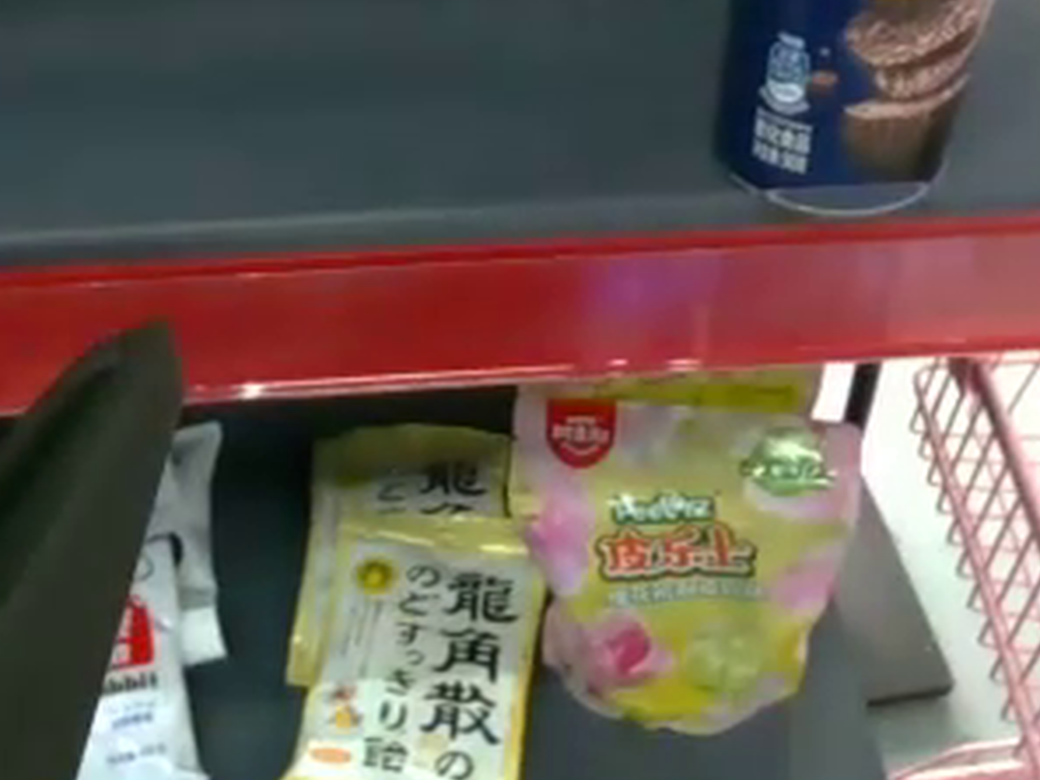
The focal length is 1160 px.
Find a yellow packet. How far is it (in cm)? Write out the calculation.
Pixel: (411, 729)
Edges: (323, 652), (531, 679)
Size in pixels = sqrt((531 - 323)^2 + (679 - 652)^2) = 210 px
Actual size: about 12.2 cm
Depth = focal length * actual size / size in pixels = 1160 * 12.2 / 210 = 67.4 cm
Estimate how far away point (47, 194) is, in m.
0.32
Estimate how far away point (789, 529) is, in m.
0.56
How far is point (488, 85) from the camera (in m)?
0.36
